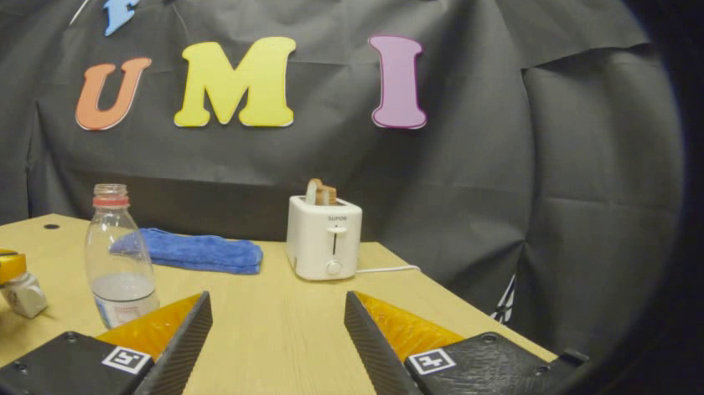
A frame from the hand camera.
* **viewer distance to the spot at pixel (396, 244):** 77.6 centimeters
* **the spot at pixel (268, 272) vs the spot at pixel (398, 183) farther:** the spot at pixel (398, 183)
* **spatial distance the spot at pixel (302, 192) to the spot at pixel (268, 272):** 27.7 centimeters
* **the spot at pixel (491, 215) z-depth:** 74.7 centimeters
* **the spot at pixel (398, 183) to the spot at pixel (385, 227) dist:** 14.3 centimeters
* **camera range to the spot at pixel (385, 227):** 78.5 centimeters
* **distance camera to the spot at pixel (403, 212):** 76.4 centimeters
